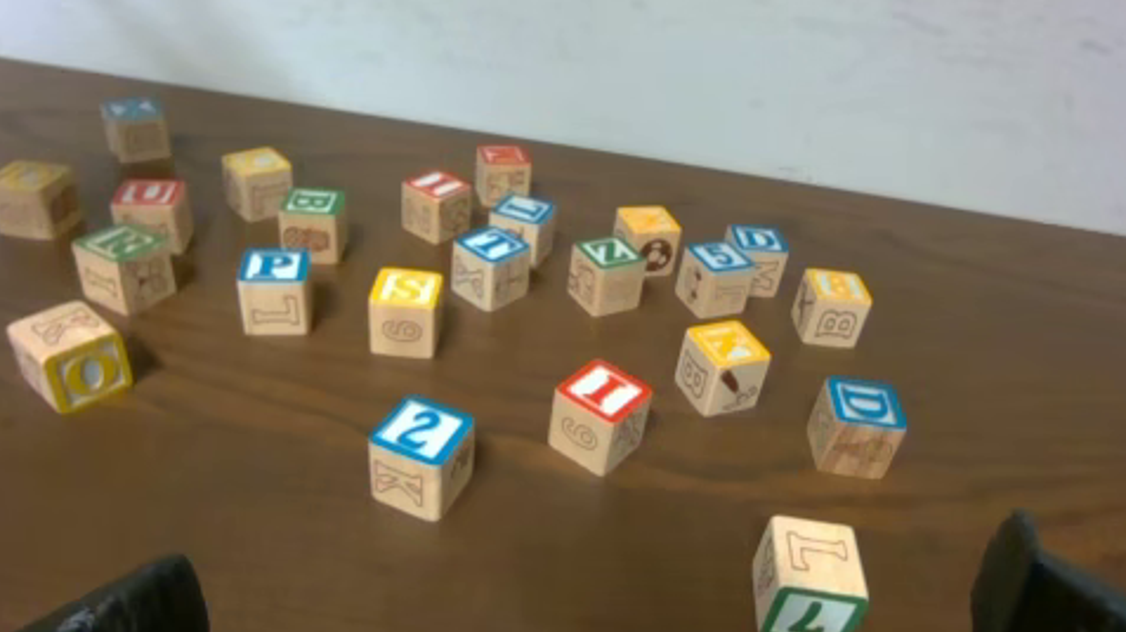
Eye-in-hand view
**A cursor meant for the block at <603, 397> was placed on the yellow-faced cube at <409, 288> by mistake. Which direction, as seen in this photo, corrects it: right or left? Answer in JSON.**
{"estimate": "right"}

**Scanning the picture right to left like Arabic text, which would you reach first, the block at <603, 397> or the yellow-faced cube at <409, 288>? Answer in JSON.**
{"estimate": "the block"}

